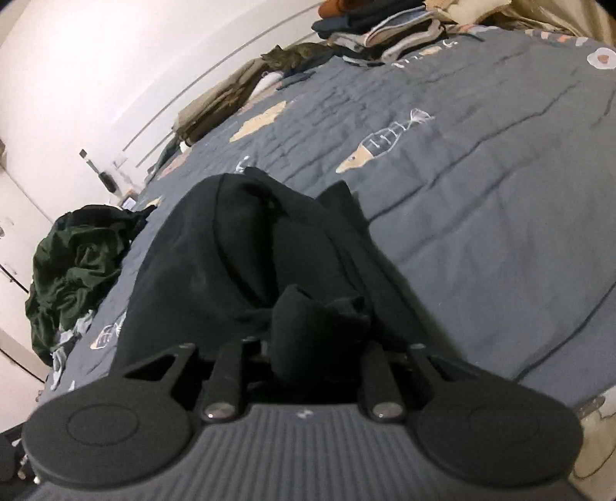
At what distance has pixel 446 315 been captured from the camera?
0.486 ft

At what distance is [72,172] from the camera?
170.2cm

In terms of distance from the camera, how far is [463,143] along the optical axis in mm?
224

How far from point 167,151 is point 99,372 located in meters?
1.57

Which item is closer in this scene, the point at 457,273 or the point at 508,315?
the point at 508,315

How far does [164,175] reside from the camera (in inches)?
52.26

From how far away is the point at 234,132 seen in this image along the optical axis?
92.5 cm

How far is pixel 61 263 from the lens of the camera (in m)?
0.57

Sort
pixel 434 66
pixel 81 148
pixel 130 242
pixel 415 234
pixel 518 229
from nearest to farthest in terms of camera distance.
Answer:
pixel 518 229 → pixel 415 234 → pixel 434 66 → pixel 130 242 → pixel 81 148

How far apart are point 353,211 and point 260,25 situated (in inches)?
69.66

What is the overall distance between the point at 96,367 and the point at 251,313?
431 millimetres

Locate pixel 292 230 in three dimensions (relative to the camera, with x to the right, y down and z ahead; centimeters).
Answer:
(-0.8, -1.9, 19.7)

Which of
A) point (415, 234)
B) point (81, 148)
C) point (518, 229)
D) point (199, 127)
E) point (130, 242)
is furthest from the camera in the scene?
point (81, 148)

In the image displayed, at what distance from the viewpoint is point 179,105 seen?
1533mm

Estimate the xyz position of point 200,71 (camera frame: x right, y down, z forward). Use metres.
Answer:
(-0.644, -1.169, 1.431)

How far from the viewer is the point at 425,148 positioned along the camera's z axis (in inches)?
9.96

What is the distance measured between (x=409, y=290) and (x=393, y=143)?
0.638ft

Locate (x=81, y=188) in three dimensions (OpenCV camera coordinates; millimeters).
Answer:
(-1855, -585, 1797)

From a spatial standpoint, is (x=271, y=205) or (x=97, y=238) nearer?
(x=271, y=205)

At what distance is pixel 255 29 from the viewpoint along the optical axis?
1.32 metres

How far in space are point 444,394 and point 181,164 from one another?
1.38 metres

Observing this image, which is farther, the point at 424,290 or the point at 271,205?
the point at 271,205

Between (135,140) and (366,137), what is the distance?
1.92 metres
